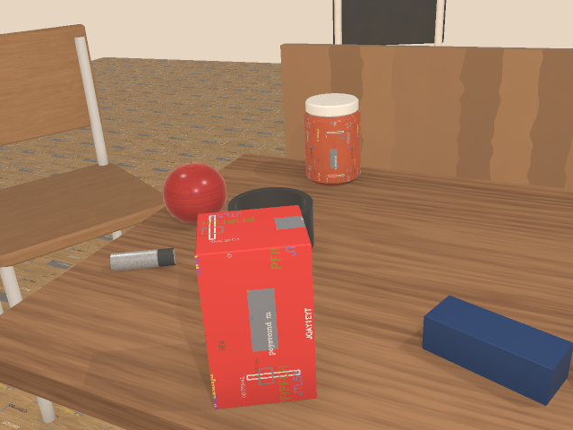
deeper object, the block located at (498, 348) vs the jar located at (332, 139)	The jar
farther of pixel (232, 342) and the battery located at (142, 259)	The battery located at (142, 259)
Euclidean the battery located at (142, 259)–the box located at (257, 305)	25.0 cm
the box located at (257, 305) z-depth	38.7 cm
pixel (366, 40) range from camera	228.2 cm
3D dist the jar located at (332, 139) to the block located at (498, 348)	39.8 cm
